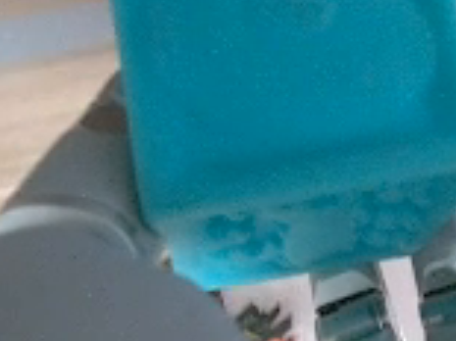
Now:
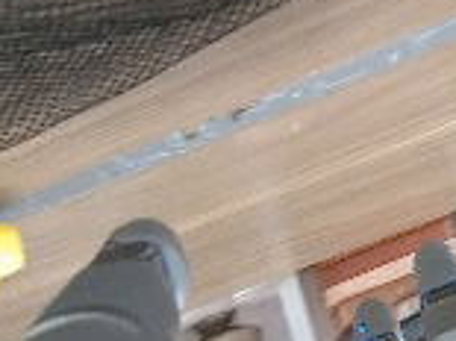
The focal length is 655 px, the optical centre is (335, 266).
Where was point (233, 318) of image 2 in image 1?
out of view
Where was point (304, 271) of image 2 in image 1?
out of view
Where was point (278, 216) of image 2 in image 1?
out of view
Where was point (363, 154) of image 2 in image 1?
out of view
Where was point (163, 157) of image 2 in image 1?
out of view
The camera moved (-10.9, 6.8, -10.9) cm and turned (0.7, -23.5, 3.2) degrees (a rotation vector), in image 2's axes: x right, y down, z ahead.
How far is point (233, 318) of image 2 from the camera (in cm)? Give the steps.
In image 1: out of view, so can't triangulate
Depth by eye: about 57.5 cm
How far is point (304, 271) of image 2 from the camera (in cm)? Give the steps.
In image 1: out of view, so can't triangulate
Depth by eye: about 57.1 cm
